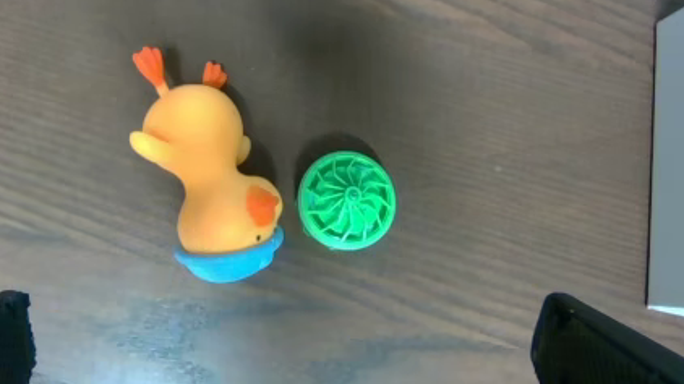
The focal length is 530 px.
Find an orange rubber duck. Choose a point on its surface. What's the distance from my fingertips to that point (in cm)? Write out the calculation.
Where the fingertips would meet: pixel (271, 321), depth ≈ 9.5 cm
Orange rubber duck: pixel (192, 140), depth ≈ 25.6 cm
Ahead = object depth − fingertip depth = 25.6 − 9.5 = 16.1 cm
Right of the fingertips ≈ -4.0 cm
Down from the fingertips ≈ -3.2 cm
Straight-line distance = √(ahead² + right² + down²) = √(16.1² + (-4.0)² + (-3.2)²) = 16.9 cm
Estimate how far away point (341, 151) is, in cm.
30.7
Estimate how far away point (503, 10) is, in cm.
34.1
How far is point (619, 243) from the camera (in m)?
0.308
